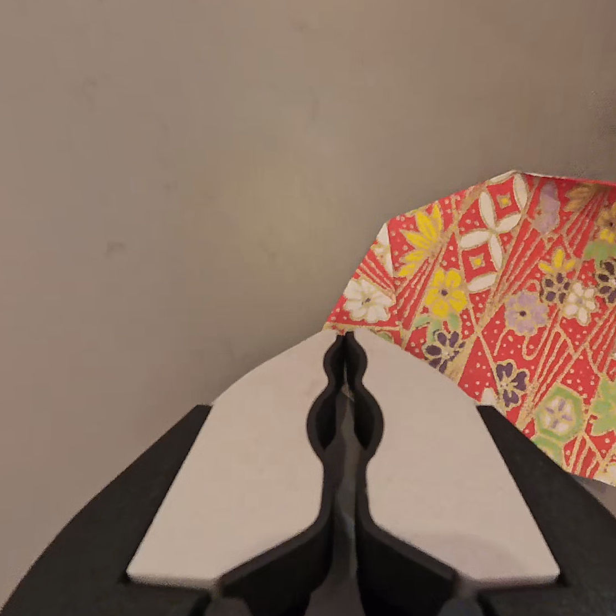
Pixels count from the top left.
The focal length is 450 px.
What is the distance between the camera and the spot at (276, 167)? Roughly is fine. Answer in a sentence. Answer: Relative to the camera, the spot at (276, 167) sits at a depth of 0.16 meters.
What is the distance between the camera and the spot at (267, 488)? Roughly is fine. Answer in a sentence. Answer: Relative to the camera, the spot at (267, 488) sits at a depth of 0.07 meters.
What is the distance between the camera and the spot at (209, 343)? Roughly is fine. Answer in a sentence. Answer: Relative to the camera, the spot at (209, 343) sits at a depth of 0.15 meters.
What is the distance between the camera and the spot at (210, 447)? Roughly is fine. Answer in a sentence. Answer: Relative to the camera, the spot at (210, 447) sits at a depth of 0.08 meters.
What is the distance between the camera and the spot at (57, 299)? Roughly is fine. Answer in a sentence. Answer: Relative to the camera, the spot at (57, 299) sits at a depth of 0.15 meters.
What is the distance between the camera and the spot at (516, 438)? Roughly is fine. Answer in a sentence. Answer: Relative to the camera, the spot at (516, 438) sits at a depth of 0.08 meters.
